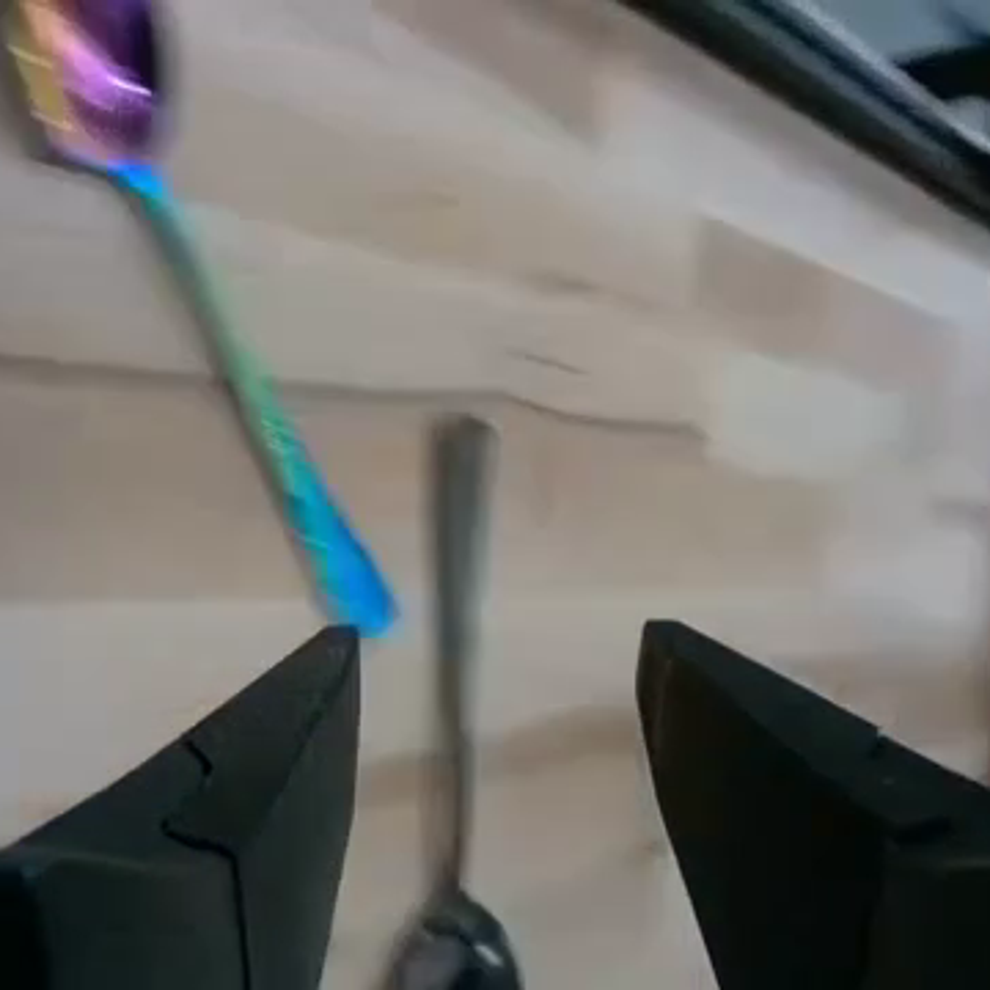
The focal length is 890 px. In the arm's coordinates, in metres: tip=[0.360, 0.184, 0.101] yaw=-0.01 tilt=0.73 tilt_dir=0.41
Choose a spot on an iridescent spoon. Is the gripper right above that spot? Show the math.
Iridescent spoon: at (81, 42)
Going straight down, the gripper lands at: (146, 565)
Gap right in the image ≈ -0.017 m
Gap up in the image ≈ 0.102 m
Image right, in the arm's axes = (cos(yaw), sin(yaw)) = (cos(-0.01), sin(-0.01)) = (1.000, -0.010)
Image up, in the arm's axes = (-sin(yaw), cos(yaw)) = (0.010, 1.000)
Move = gap right · image right + gap up · image up = -0.017 · (1.000, -0.010) + 0.102 · (0.010, 1.000) = (-0.016, 0.102) m
New position = tip + move = (0.360, 0.184) + (-0.016, 0.102) = (0.344, 0.286) m
Length of the move = √((-0.016)² + 0.102²) = 0.103 m
Lined up (within 0.02 m)? 0.103 ≥ 0.02, so no
